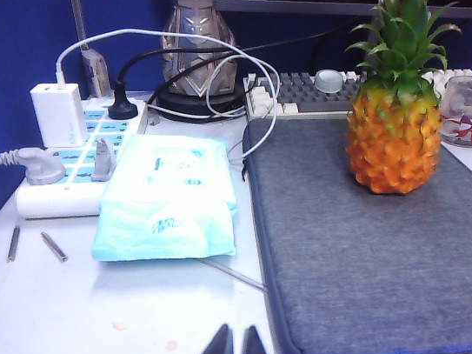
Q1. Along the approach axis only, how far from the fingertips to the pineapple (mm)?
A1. 300 mm.

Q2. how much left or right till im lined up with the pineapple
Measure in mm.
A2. It comes to 121 mm right.

